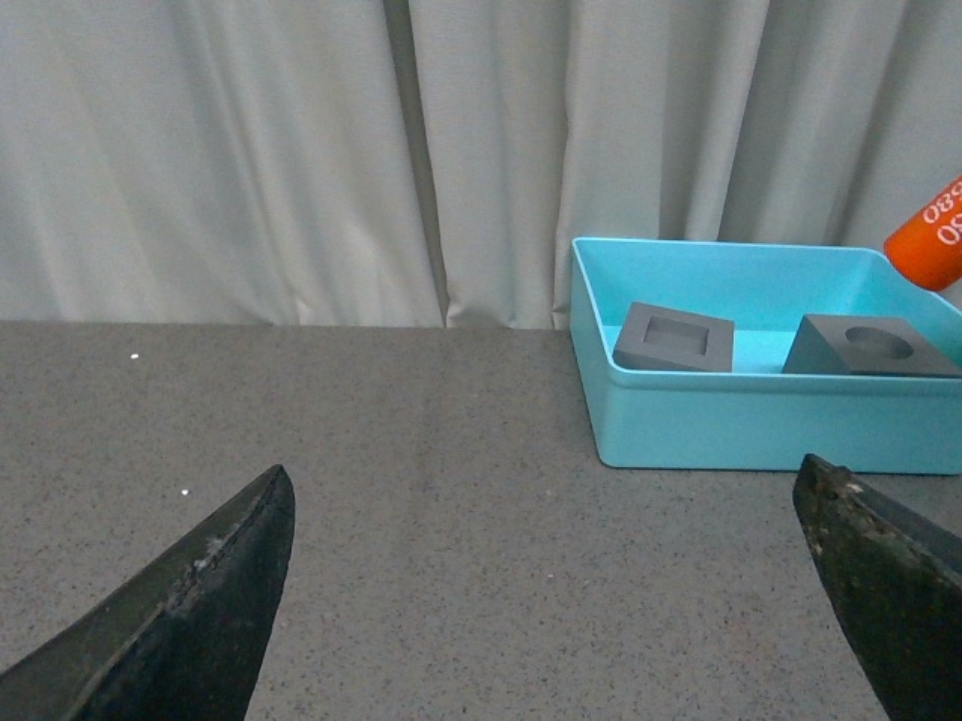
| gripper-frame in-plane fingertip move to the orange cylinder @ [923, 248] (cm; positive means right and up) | [24, -4] |
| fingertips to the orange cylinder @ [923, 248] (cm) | 35 |
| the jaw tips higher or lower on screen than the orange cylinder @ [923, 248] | lower |
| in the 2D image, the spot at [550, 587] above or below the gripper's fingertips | below |
